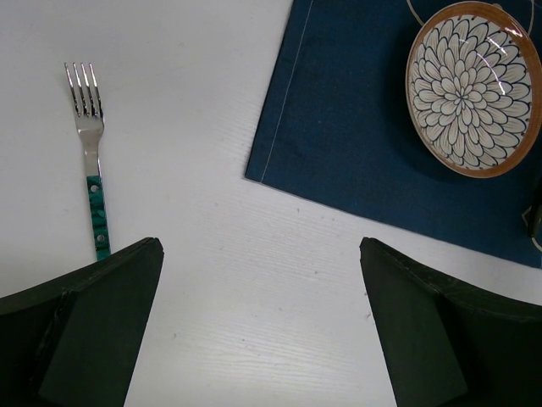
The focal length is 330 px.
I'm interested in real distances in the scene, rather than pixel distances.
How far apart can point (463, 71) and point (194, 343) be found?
452mm

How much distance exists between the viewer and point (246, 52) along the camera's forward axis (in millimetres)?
345

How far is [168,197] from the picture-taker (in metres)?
0.329

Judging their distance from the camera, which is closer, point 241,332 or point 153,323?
point 153,323

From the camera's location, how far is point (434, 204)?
0.411 m

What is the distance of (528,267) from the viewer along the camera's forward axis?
459 millimetres

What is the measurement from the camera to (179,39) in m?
0.327

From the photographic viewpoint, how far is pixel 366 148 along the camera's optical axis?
1.258 feet

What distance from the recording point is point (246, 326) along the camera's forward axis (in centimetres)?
35.4

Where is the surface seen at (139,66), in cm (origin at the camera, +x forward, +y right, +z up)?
(31.8, -13.0, 13.7)

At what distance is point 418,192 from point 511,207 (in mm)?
151

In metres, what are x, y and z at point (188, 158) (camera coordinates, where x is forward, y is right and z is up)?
(0.333, -0.085, 0.050)

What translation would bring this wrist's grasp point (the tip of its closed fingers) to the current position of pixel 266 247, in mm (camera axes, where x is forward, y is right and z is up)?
(207, -2, -25)

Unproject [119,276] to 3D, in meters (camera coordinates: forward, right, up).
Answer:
(0.110, -0.051, -0.023)

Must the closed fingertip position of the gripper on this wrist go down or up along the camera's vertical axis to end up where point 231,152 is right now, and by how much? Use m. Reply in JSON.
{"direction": "up", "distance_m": 0.074}

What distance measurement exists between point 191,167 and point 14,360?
0.914 ft

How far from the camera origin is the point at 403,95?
1.295 ft

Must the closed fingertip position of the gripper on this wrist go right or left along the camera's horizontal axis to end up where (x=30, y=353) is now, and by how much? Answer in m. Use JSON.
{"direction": "left", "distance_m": 0.046}

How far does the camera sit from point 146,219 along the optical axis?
324 mm

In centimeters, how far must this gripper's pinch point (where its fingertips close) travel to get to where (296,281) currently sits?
22.9

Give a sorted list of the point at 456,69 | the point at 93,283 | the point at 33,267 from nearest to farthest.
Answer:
the point at 93,283 → the point at 33,267 → the point at 456,69

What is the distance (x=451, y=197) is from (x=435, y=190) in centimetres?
2.6

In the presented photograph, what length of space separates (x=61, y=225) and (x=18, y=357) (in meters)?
0.278

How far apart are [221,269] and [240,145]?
0.428 ft

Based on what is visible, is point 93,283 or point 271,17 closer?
point 93,283

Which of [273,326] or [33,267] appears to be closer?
[33,267]

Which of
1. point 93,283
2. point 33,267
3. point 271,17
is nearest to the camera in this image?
point 93,283
